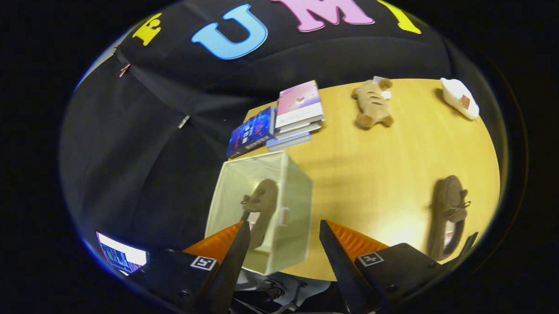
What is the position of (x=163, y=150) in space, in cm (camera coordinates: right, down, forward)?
(-76.6, -5.8, 80.9)

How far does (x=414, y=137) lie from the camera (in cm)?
31.5

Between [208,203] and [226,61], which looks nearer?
[226,61]

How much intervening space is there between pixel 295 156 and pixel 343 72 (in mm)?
523

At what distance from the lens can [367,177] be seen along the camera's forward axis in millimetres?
355

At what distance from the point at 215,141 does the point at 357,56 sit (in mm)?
1084

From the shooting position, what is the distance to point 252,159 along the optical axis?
0.359 metres

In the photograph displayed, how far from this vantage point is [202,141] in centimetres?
101.0

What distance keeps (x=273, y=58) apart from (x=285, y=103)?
0.300 m

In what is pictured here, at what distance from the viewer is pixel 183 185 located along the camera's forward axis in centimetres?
86.9

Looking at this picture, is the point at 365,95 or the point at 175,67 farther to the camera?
the point at 175,67

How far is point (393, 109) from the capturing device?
39.9 centimetres

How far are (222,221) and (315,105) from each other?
471 millimetres

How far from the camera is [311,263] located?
298 mm

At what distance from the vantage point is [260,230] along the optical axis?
14.93 inches

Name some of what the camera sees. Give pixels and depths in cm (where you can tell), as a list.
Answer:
- pale green fabric storage box (290,194): 28.8 cm
- wooden table (379,175): 33.6 cm
- white bottle (460,97)
- plush toy (373,104): 38.1 cm
- lit screen (121,257)
- blue book (251,132): 61.8 cm

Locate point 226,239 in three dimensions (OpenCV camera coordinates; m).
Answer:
(-0.045, 0.078, 0.106)

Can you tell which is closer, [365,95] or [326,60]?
[365,95]
